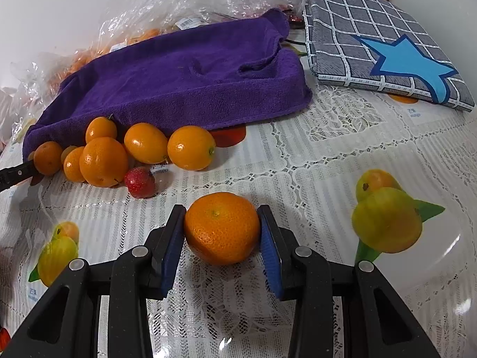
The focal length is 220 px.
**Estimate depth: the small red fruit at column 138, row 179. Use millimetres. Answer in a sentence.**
Seen from the camera, the small red fruit at column 138, row 179 lies at a depth of 143 millimetres.

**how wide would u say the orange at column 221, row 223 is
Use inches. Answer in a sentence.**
The width across the orange at column 221, row 223 works out to 1.5 inches.

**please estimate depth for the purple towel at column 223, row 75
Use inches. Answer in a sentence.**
The range from the camera to the purple towel at column 223, row 75 is 9.1 inches.

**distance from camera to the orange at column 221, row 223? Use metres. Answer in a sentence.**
The z-distance from the camera to the orange at column 221, row 223 is 0.099 metres.

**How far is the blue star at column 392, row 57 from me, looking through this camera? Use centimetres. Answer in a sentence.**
Seen from the camera, the blue star at column 392, row 57 lies at a depth of 18.2 centimetres.

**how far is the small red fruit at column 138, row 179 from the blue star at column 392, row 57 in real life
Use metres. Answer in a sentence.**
The blue star at column 392, row 57 and the small red fruit at column 138, row 179 are 0.305 metres apart.

